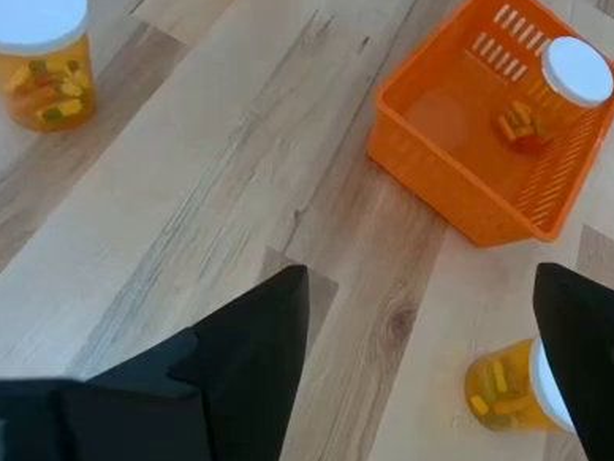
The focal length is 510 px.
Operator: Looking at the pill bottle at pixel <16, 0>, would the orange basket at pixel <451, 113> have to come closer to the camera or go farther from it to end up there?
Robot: Closer
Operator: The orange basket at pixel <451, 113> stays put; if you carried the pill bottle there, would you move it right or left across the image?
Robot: Right
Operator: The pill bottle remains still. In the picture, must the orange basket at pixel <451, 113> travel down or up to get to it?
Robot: Up
